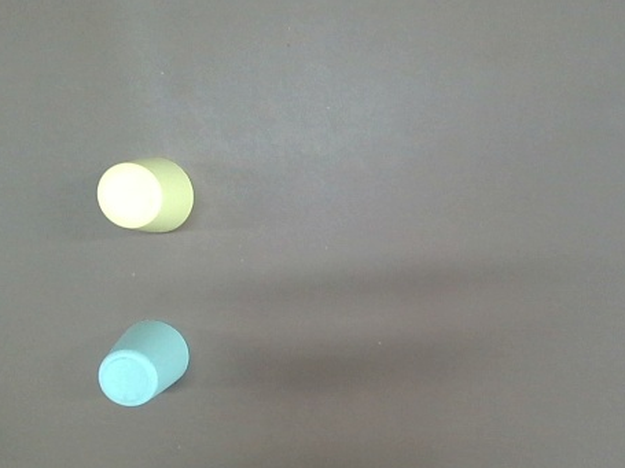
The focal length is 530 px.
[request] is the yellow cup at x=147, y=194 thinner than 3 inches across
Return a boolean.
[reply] True
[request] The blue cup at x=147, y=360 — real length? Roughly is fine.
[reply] 4 inches
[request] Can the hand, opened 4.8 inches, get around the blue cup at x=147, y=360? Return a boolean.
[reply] True
